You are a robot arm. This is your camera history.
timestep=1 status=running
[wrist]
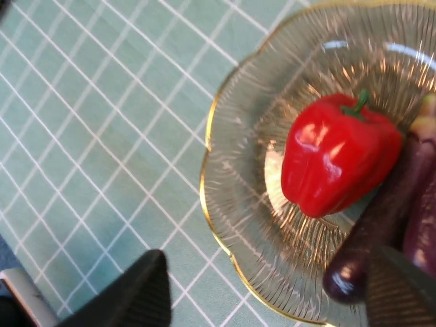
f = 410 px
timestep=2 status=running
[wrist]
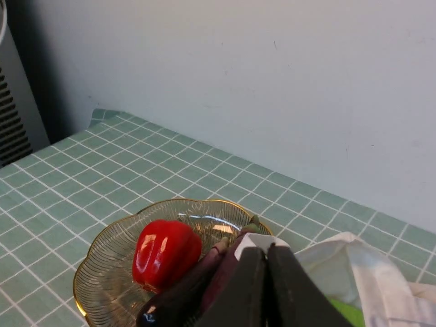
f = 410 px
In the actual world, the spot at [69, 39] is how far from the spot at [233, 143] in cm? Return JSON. {"result_cm": 44.1}
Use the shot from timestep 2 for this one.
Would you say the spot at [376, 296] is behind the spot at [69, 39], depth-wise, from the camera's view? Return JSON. {"result": false}
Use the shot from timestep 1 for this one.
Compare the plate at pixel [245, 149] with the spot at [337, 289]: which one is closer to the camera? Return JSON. {"result": "spot at [337, 289]"}
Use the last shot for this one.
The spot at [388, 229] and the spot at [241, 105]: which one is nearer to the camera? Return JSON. {"result": "spot at [388, 229]"}
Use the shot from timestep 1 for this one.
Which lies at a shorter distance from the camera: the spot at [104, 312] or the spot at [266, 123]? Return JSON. {"result": "spot at [104, 312]"}
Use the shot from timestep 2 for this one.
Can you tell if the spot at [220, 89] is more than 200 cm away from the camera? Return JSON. {"result": false}
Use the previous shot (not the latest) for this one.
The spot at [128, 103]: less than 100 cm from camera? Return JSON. {"result": true}
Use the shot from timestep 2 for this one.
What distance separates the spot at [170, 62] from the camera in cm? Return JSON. {"result_cm": 73.6}
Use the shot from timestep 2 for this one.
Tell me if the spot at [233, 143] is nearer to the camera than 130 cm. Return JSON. {"result": true}
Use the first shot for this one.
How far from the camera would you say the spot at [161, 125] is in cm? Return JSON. {"result_cm": 40.5}
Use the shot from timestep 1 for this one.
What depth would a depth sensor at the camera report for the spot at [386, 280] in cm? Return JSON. {"result_cm": 9.3}
